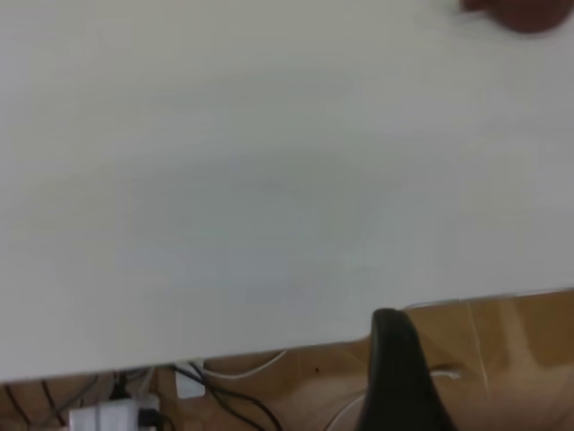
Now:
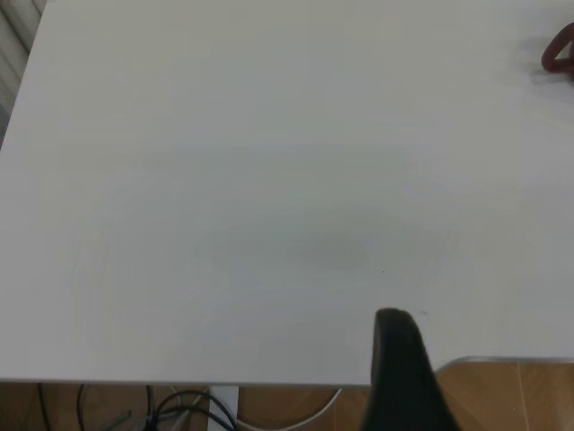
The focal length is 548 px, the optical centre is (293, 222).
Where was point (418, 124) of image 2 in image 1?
[346, 78]
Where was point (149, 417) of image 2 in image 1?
[116, 379]
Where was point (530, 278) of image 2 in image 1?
[464, 223]
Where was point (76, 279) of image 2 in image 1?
[18, 279]
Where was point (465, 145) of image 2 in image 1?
[394, 95]
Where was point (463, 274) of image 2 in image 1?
[402, 226]
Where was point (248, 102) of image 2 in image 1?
[171, 70]
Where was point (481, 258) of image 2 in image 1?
[417, 208]
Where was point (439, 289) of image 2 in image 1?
[381, 244]
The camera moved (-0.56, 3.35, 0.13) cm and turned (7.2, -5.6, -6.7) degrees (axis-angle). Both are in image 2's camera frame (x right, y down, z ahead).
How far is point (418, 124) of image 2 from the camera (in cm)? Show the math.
In image 1: (346, 78)
Lens distortion: small
Without the rotation = (346, 78) rotated by (-7.2, 5.6, 6.7) degrees = (411, 158)
Parallax in y = 158 − 124 = 34 px
Pixels from centre = 158 − 222 = -64 px
Depth = (focal length × move down − pixels from centre × move ahead) / parallax = (548 × 3.35 − (-64) × 0.13) / 34 = (1835.8 − (-8.32)) / 34 = 1844.12 / 34 = 54.2 cm
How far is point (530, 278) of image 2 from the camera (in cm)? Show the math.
In image 1: (464, 223)
Lens distortion: small
Without the rotation = (464, 223) rotated by (-7.2, 5.6, 6.7) degrees = (521, 318)
Parallax in y = 318 − 278 = 40 px
Pixels from centre = 318 − 222 = 96 px
Depth = (focal length × move down − pixels from centre × move ahead) / parallax = (548 × 3.35 − 96 × 0.13) / 40 = (1835.8 − 12.48) / 40 = 1823.32 / 40 = 45.6 cm
